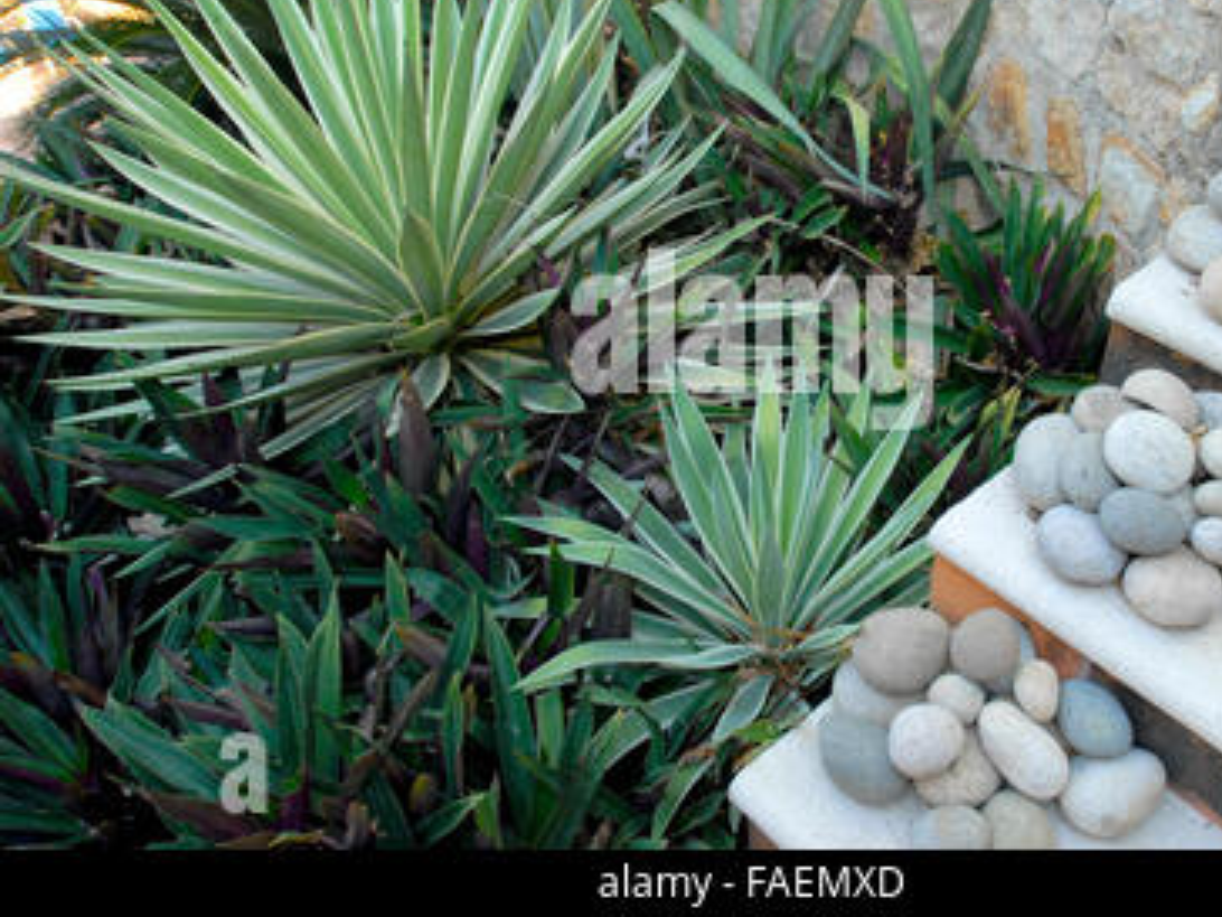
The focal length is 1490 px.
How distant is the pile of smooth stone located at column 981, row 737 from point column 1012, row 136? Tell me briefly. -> Looks like 1.22 m.
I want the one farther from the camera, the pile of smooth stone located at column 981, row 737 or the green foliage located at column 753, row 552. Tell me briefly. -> Farther: the green foliage
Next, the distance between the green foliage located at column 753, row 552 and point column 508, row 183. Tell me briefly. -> About 0.72 m, straight-line.
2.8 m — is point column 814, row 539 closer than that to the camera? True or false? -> true
